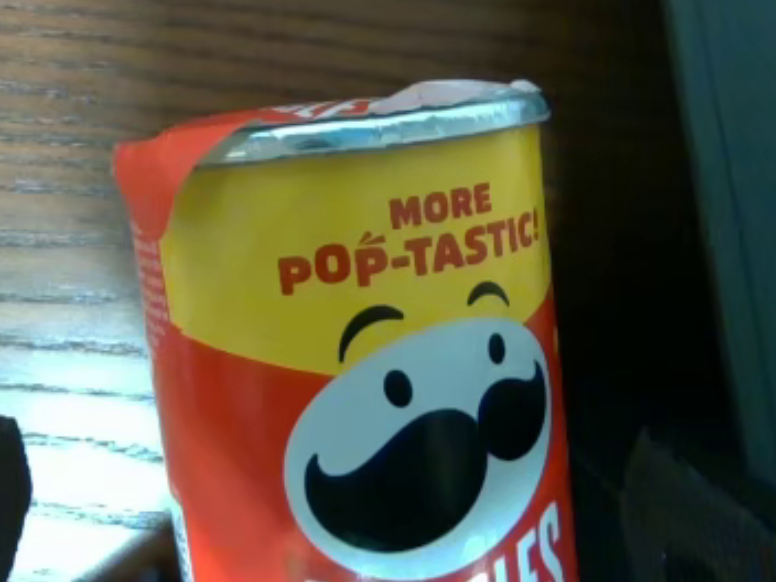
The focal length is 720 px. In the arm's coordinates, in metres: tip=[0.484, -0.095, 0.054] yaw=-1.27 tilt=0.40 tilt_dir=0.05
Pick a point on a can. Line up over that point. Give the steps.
Can: at (360, 360)
Where the gripper would land: (313, 456)
Offset right in the picture ≈ 0.005 m
Offset up in the picture ≈ 0.015 m
Picture right, in the arm's axes = (cos(yaw), sin(yaw)) = (cos(-1.27), sin(-1.27)) = (0.296, -0.955)
Picture up, in the arm's axes = (-sin(yaw), cos(yaw)) = (0.955, 0.296)
Move = offset right · picture right + offset up · picture up = 0.005 · (0.296, -0.955) + 0.015 · (0.955, 0.296) = (0.016, 0.000) m
Goal = tip + move = (0.484, -0.095) + (0.016, 0.000) = (0.500, -0.095) m
Length of the move = √(0.016² + 0.000²) = 0.016 m
Lined up before moving (within 0.02 m)? 0.016 < 0.02, so yes
